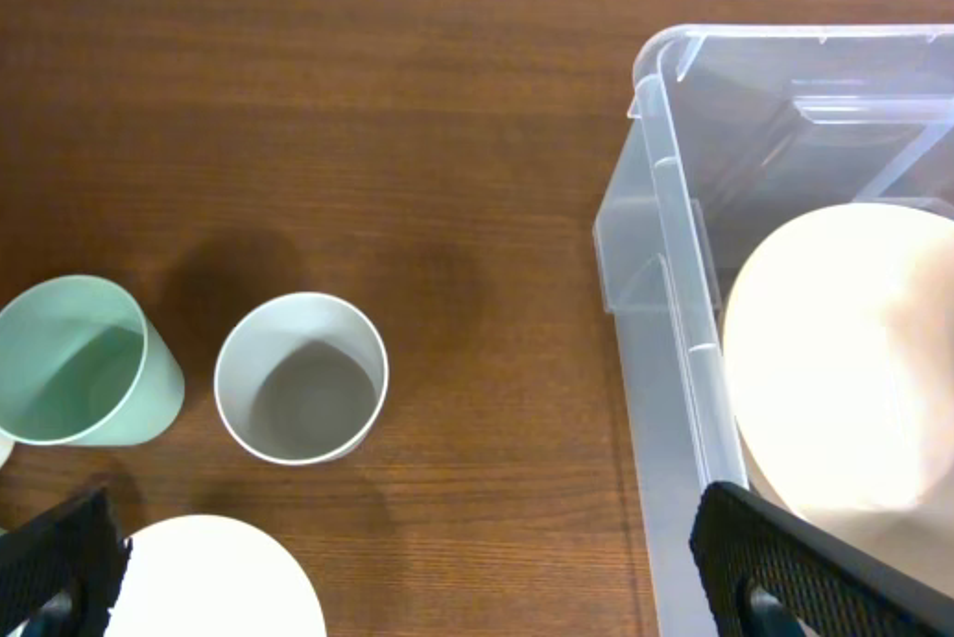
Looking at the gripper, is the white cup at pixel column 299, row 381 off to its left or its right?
left
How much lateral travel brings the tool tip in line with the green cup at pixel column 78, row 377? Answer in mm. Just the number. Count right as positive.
-186
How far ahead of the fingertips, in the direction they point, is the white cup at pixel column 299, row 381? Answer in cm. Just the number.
22.2
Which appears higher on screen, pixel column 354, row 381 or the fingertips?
Pixel column 354, row 381.
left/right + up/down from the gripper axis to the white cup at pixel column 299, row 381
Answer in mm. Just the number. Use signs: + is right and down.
(-67, 120)
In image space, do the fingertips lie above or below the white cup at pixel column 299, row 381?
Below.
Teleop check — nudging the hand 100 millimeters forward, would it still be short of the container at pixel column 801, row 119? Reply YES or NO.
YES.
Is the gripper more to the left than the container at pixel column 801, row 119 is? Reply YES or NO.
YES.
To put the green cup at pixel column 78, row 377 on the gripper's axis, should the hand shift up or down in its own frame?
down
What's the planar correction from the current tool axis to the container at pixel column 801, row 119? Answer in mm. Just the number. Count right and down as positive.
(200, -24)
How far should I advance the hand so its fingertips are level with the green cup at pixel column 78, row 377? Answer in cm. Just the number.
20.6
